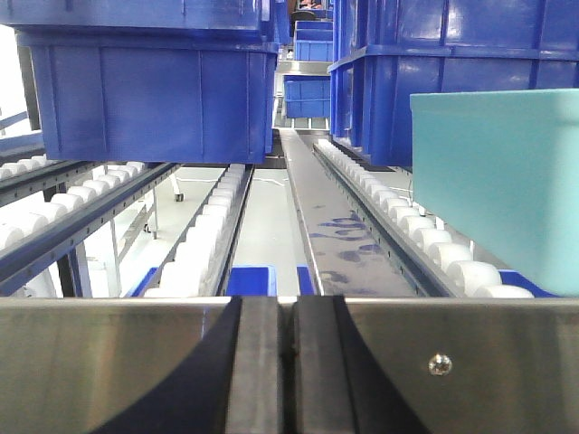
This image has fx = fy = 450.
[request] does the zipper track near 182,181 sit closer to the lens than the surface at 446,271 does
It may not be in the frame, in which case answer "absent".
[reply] absent
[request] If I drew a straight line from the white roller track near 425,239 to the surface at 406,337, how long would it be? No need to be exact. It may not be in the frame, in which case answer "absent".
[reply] 0.18m
